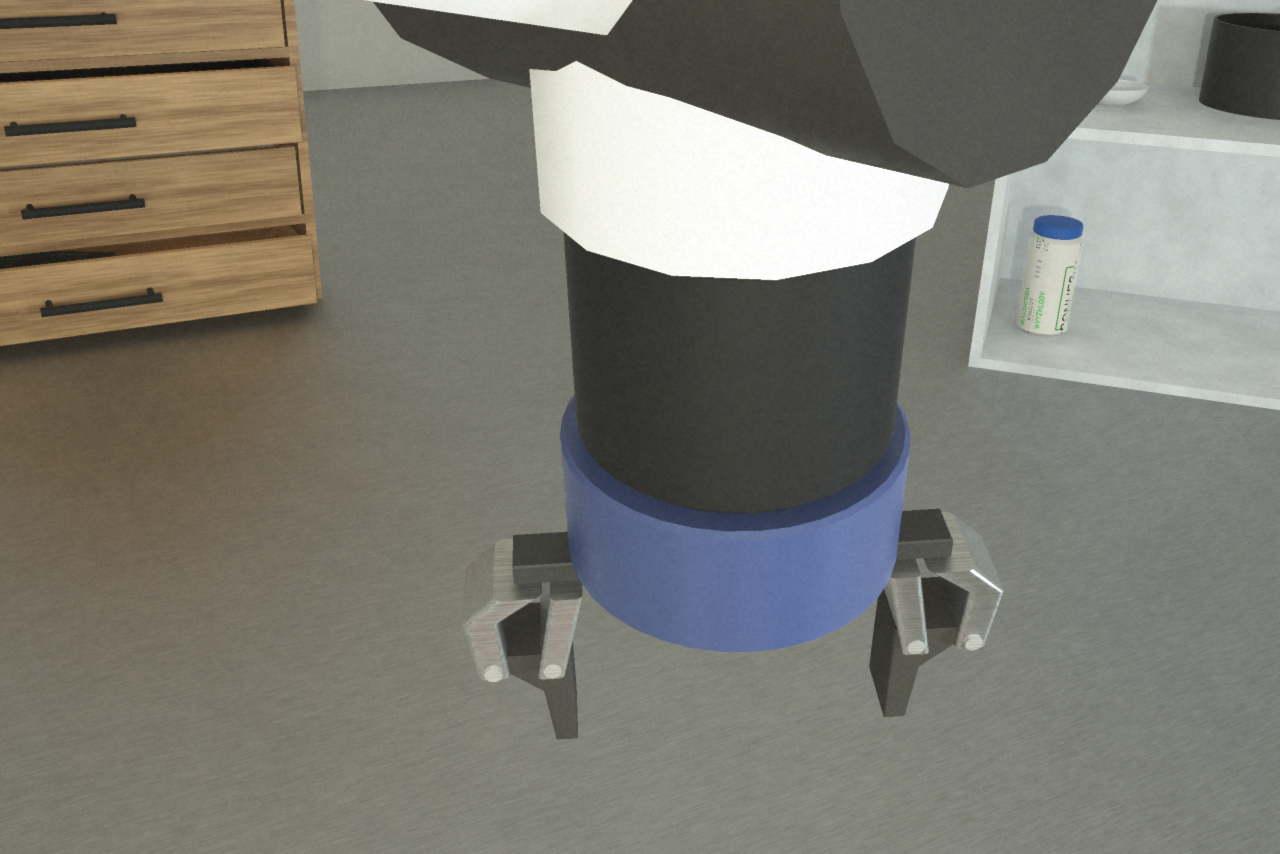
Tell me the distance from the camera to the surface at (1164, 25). 1.57 m
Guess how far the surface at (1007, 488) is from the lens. 1.23 m
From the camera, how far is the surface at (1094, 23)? 0.21 m
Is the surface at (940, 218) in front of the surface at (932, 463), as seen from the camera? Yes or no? no
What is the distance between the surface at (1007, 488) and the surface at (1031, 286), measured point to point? 0.41 m
